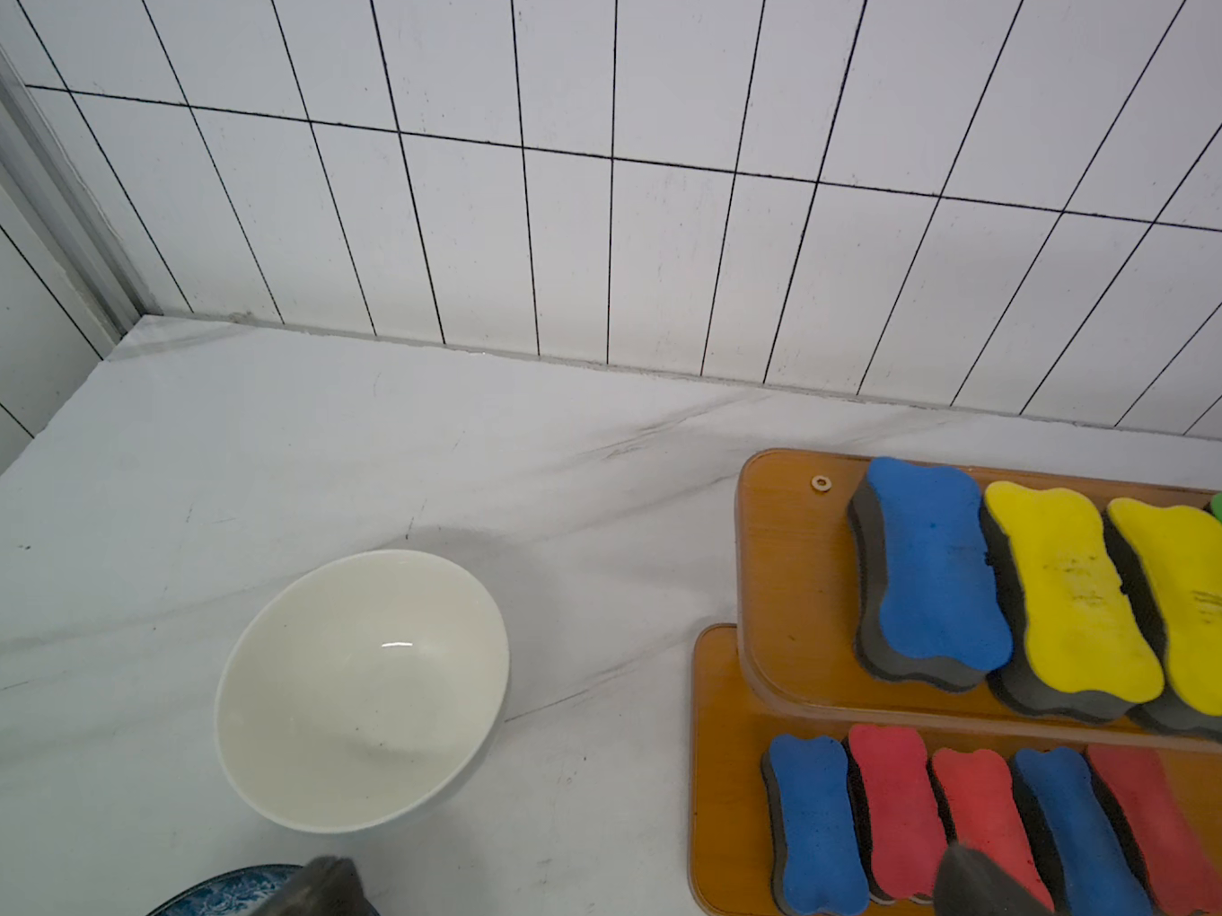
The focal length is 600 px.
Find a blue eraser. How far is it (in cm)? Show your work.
Location: (818, 861)
Endpoints: (773, 829), (853, 822)
Apparent span = sqrt((853 - 773)^2 + (829 - 822)^2) = 80 px
Actual span ≈ 3.5 cm
Distance = focal length * actual span / apparent span = 600 * 3.5 / 80 = 26.2 cm
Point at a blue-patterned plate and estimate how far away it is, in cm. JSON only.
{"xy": [201, 914], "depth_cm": 21.9}
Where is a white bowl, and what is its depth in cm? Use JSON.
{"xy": [369, 667], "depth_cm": 30.9}
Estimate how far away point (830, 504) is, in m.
0.22
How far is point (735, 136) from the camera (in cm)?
36.4
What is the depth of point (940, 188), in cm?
37.4
